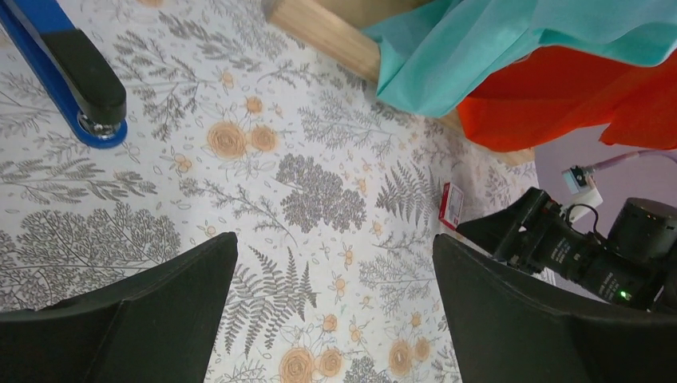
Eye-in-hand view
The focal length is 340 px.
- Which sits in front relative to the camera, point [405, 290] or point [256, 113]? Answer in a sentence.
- Point [405, 290] and point [256, 113] differ in depth, and the closer of them is point [256, 113].
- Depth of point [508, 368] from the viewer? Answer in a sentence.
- Point [508, 368] lies at roughly 3.3 in from the camera.
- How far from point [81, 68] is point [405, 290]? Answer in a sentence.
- Point [405, 290] and point [81, 68] are 15.9 in apart.
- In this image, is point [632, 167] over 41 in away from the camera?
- Nope
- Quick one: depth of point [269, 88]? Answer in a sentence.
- Point [269, 88] is at a depth of 15.4 in.
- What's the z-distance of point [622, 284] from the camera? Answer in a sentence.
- The picture puts point [622, 284] at a depth of 14.3 in.
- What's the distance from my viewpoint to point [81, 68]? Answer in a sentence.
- Seen from the camera, point [81, 68] lies at a depth of 9.0 in.
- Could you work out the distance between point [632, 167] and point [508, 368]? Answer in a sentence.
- The Euclidean distance from point [632, 167] to point [508, 368] measures 33.1 in.
